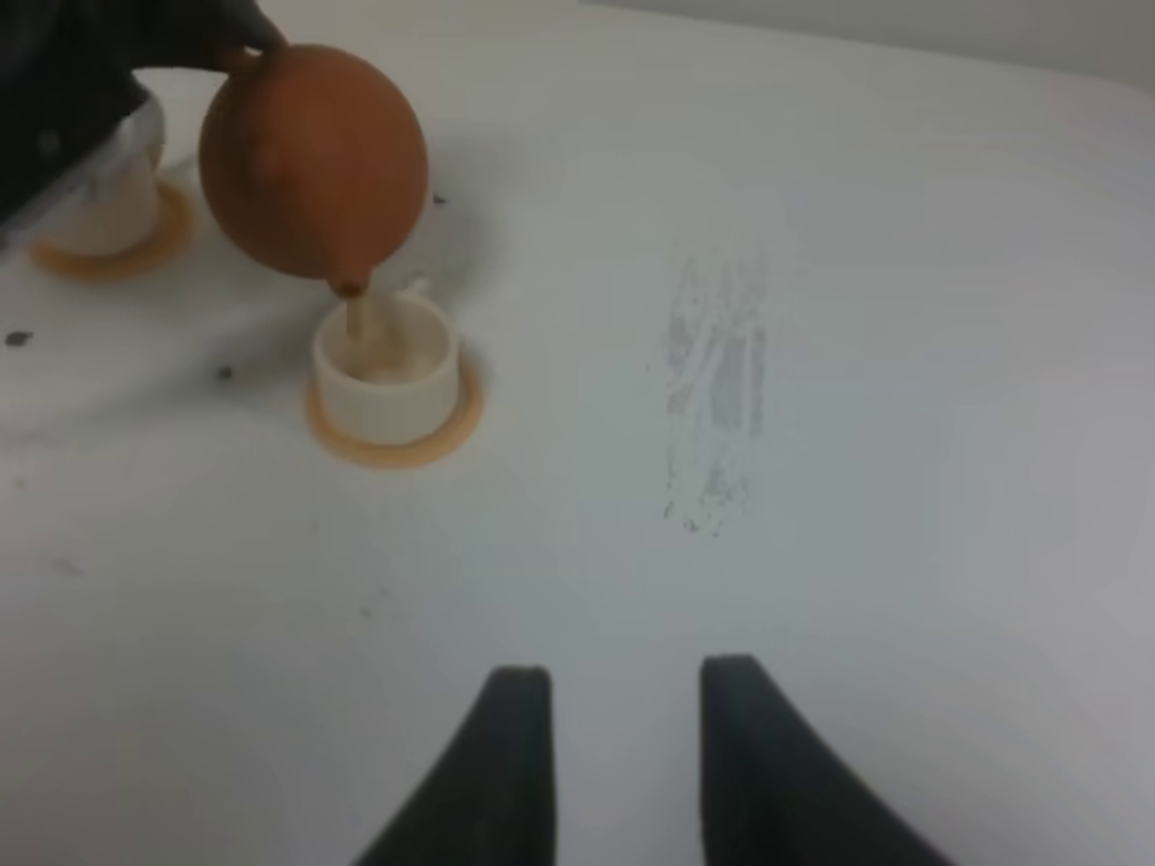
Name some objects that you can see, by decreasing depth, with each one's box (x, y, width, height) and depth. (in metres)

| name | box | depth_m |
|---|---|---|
| round wooden coaster | [31, 182, 164, 101] | 0.527 |
| white cup | [42, 152, 119, 106] | 0.493 |
| round wooden coaster | [305, 357, 179, 112] | 0.464 |
| white cup | [312, 292, 148, 154] | 0.434 |

